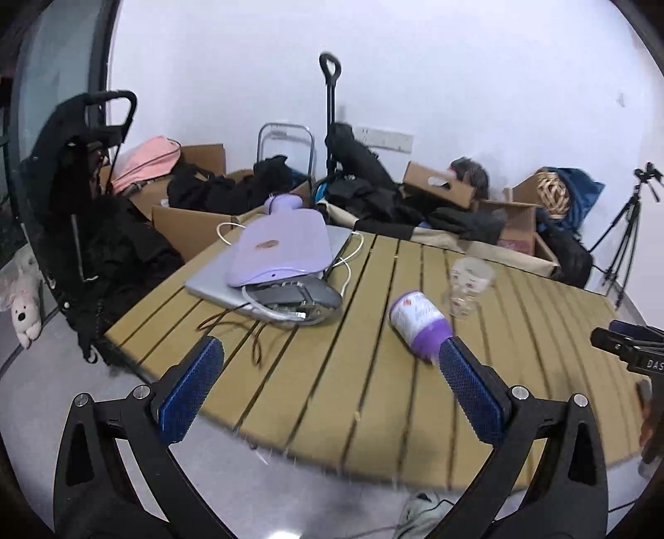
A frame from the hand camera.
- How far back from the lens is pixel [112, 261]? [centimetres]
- Roughly 54.2cm.
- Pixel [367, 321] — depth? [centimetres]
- 37.6cm.
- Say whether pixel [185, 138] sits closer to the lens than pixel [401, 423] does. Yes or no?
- no
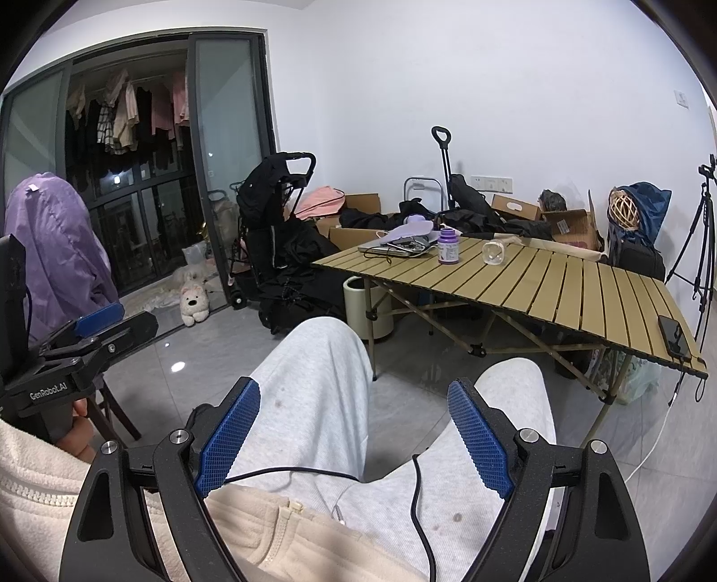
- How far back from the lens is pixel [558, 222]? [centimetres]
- Roughly 85.7cm.
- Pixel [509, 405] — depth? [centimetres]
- 26.3cm.
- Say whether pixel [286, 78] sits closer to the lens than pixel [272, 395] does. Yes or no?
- no
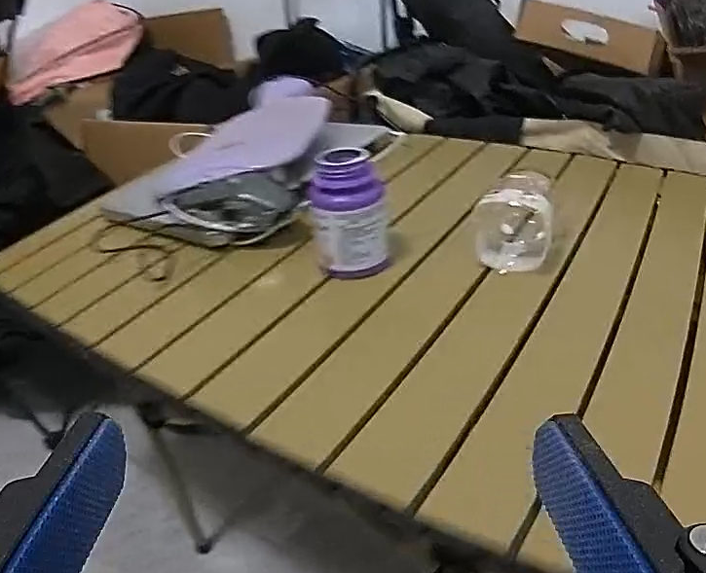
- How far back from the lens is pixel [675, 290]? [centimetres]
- Roughly 43.3cm.
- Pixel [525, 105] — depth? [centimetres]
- 82.4cm.
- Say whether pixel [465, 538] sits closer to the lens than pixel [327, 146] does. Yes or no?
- yes
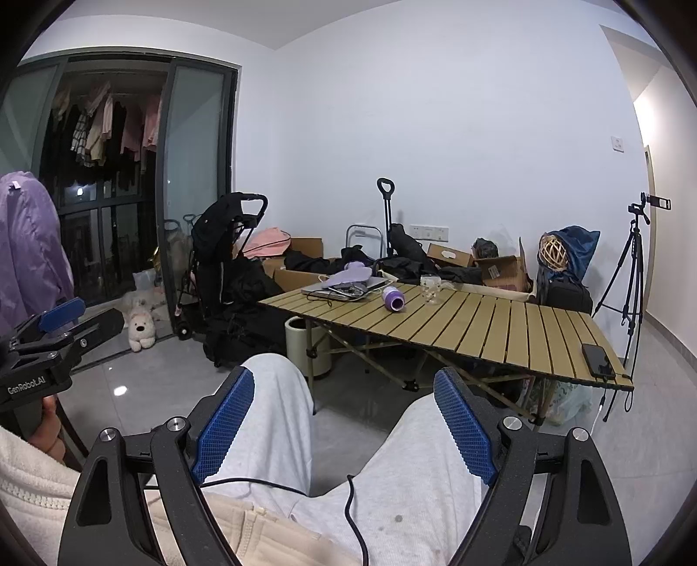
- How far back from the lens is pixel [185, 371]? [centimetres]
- Roughly 129.1cm.
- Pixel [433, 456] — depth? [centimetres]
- 27.2cm.
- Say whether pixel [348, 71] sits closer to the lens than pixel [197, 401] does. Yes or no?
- no
